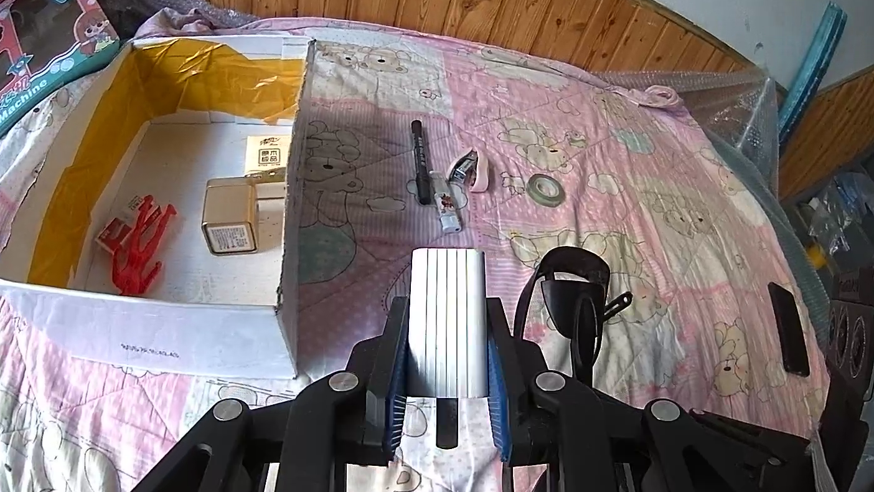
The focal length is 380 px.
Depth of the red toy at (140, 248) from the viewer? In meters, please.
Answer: Roughly 0.262 meters
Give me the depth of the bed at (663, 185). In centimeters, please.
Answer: Roughly 56.6 centimeters
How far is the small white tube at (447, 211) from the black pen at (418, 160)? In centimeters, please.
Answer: Roughly 7.6 centimeters
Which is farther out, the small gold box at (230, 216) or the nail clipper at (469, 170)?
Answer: The nail clipper
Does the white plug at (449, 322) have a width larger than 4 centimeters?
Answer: No
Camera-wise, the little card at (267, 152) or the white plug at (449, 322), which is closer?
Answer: The white plug
